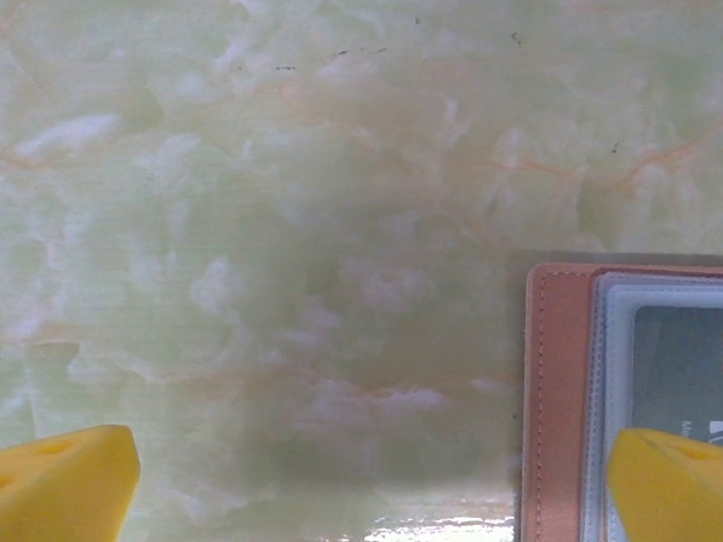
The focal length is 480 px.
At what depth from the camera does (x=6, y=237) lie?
0.450 feet

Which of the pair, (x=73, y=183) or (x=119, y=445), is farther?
(x=73, y=183)

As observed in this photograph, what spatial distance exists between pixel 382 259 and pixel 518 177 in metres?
0.045

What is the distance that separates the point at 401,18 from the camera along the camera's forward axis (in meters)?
0.139

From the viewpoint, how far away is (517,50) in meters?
0.137

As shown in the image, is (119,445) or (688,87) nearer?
(119,445)

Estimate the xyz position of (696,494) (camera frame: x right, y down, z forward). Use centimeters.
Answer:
(4.9, 3.3, 6.8)

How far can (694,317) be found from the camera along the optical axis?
0.407ft

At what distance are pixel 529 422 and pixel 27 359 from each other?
0.142m

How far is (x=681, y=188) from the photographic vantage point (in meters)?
0.133

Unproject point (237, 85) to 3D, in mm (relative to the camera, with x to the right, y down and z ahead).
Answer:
(-36, -54, 139)

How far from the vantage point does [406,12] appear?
0.456 feet

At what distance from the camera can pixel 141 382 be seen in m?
0.133

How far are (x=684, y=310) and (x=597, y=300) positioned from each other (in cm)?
2.2

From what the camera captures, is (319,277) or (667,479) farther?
(319,277)

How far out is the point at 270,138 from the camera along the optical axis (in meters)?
0.137

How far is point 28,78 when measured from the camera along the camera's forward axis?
0.140 m

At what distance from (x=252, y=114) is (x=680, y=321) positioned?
131 millimetres

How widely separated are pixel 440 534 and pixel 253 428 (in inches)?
2.30

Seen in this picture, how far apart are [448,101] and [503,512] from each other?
0.116 m

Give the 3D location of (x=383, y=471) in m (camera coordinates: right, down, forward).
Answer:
(0.006, 0.055, 0.130)
